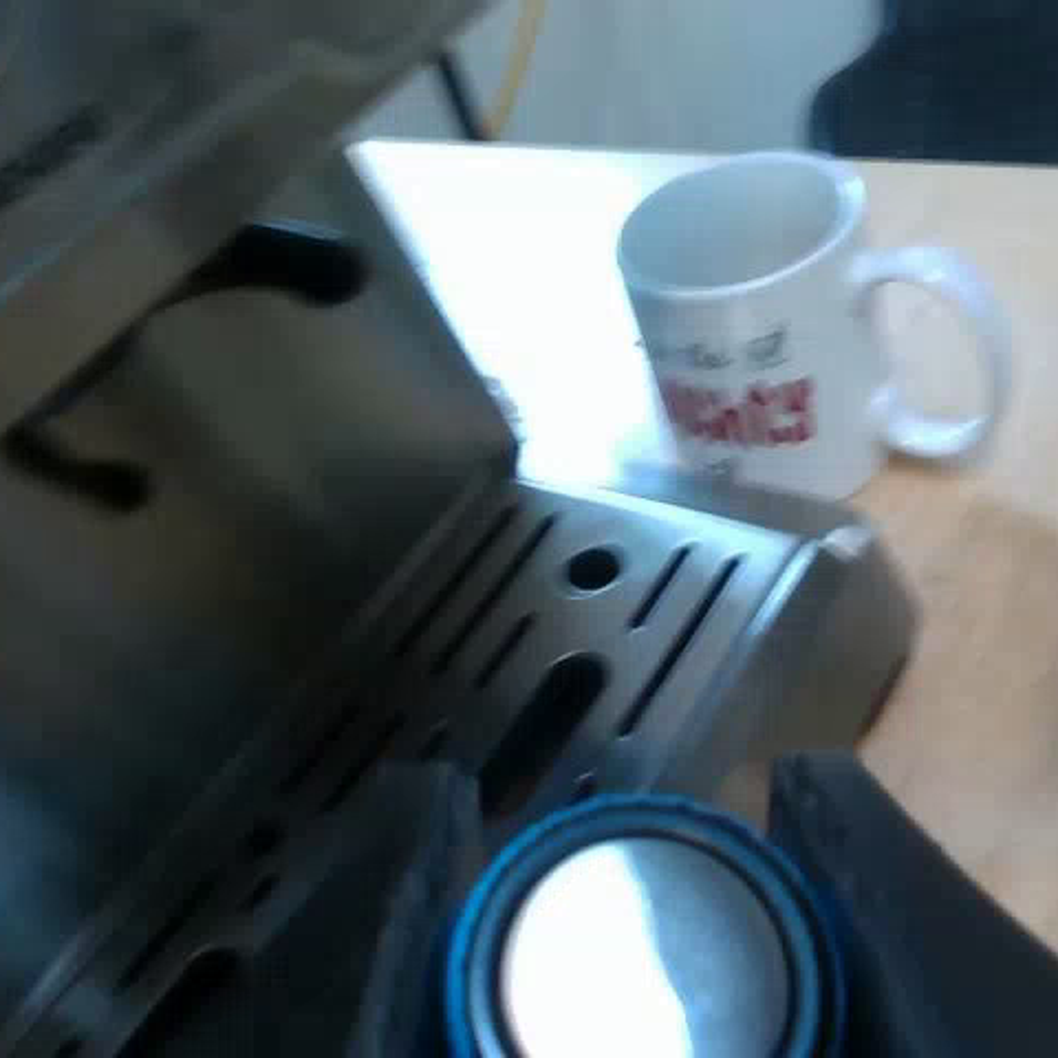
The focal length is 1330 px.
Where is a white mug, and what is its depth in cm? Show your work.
Pixel: (799, 353)
Opposite edges: (769, 153), (869, 478)
Span in the image = √((869 - 769)² + (478 - 153)²) = 340 px
Actual span ≈ 11.2 cm
Depth = focal length × actual span / span in the image = 1330 × 11.2 / 340 = 43.8 cm
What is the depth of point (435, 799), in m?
0.106
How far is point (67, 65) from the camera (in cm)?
17.1
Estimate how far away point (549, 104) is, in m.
1.543
